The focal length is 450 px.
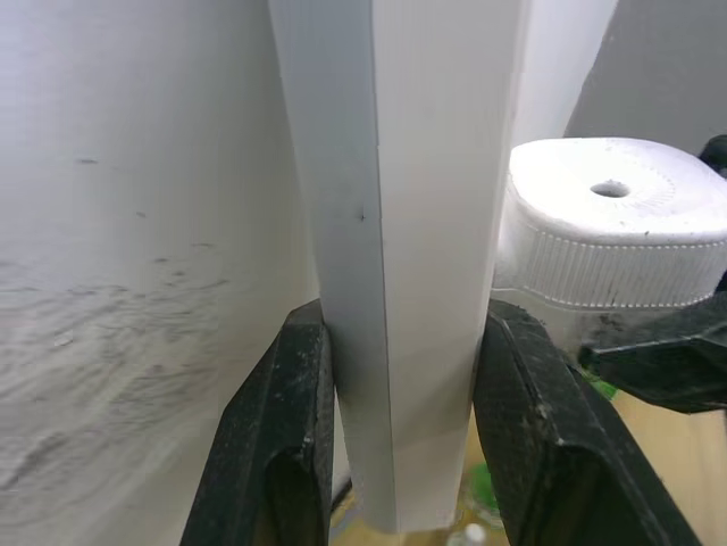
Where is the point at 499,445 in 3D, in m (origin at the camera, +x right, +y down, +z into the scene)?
(0.022, 0.028, 0.071)

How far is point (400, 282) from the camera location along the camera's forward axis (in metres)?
0.07

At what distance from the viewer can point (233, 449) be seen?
6.0cm

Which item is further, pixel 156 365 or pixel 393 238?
pixel 156 365

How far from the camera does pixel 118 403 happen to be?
9.8 centimetres

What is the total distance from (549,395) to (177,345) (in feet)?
0.26

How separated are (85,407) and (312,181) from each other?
0.07 metres

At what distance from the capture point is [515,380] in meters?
0.07

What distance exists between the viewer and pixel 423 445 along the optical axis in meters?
0.09

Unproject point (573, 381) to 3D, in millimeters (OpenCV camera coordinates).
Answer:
(29, 15, 62)

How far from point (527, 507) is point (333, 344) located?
0.04m

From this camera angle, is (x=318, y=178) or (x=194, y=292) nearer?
(x=318, y=178)

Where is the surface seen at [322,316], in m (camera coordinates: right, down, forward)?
(-0.007, 0.008, 0.079)

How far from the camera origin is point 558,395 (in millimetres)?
62

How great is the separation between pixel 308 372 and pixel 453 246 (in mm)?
29

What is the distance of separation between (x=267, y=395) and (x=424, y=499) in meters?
0.06

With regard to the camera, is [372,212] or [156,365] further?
[156,365]

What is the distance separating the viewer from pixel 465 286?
0.07m

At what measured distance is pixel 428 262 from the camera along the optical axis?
6.8 centimetres

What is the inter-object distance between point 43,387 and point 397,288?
0.07 meters

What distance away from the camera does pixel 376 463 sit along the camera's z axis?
99 millimetres
